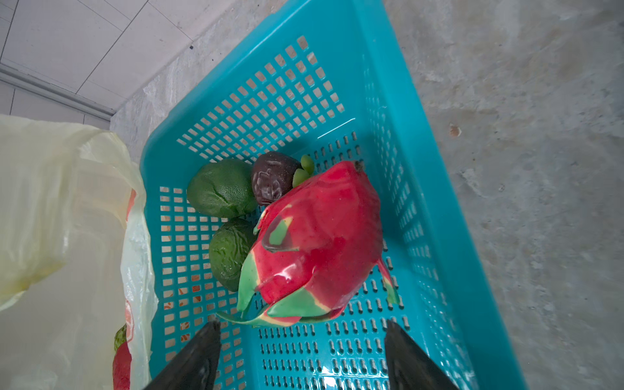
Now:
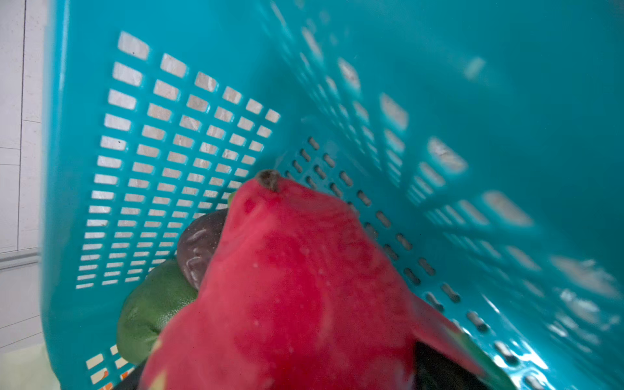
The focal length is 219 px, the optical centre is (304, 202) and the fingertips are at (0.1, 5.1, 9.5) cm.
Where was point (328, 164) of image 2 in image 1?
[356, 152]
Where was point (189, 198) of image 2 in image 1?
[262, 131]
